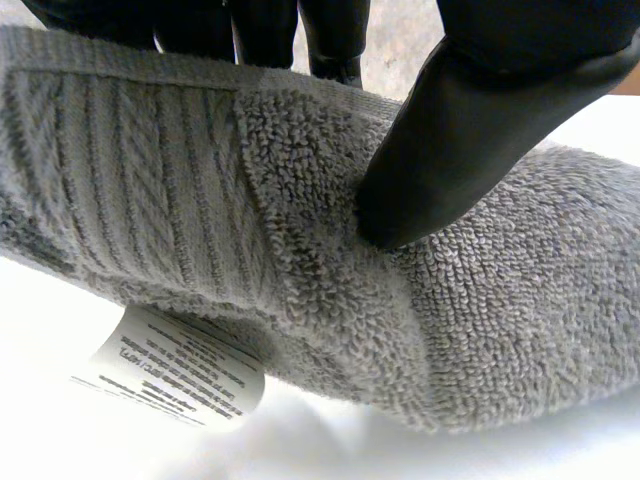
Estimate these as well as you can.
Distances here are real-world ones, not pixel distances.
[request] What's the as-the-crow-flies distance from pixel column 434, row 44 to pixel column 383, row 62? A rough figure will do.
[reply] 0.15 meters.
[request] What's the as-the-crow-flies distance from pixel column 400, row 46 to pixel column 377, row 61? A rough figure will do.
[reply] 0.07 meters.
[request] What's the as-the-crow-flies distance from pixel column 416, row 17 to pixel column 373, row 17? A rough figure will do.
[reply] 0.12 meters.
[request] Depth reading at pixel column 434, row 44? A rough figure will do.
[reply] 0.89 meters.
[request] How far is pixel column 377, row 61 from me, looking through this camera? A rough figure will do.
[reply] 0.82 meters.
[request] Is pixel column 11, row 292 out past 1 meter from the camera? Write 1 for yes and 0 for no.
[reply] 0
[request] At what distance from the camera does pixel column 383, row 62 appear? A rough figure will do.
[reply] 0.83 meters.
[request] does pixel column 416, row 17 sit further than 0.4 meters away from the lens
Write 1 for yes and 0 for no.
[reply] 1
